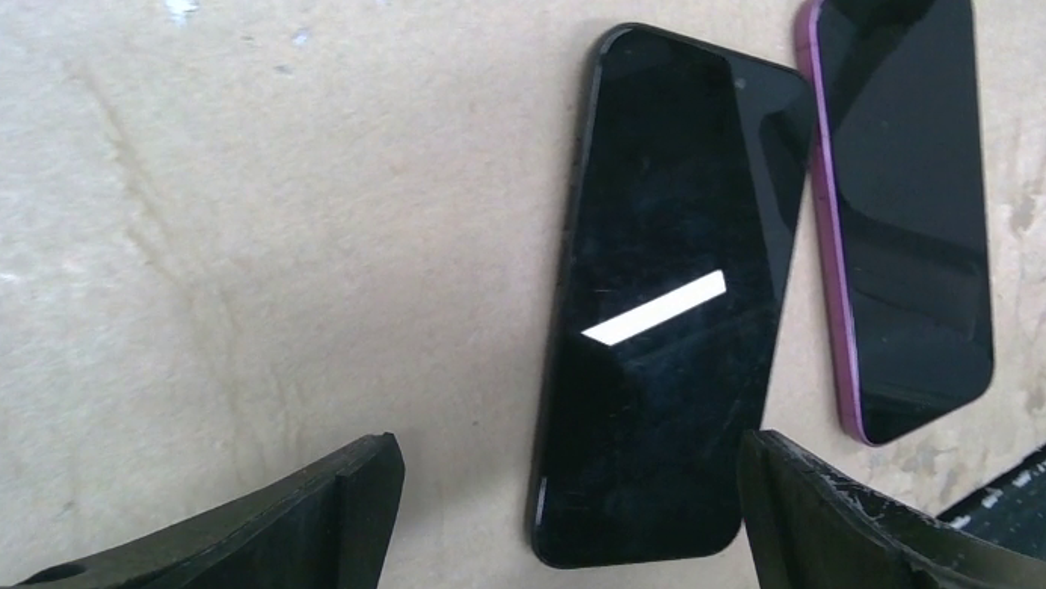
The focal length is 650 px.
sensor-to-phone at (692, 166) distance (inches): 6.9
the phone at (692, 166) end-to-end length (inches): 5.8
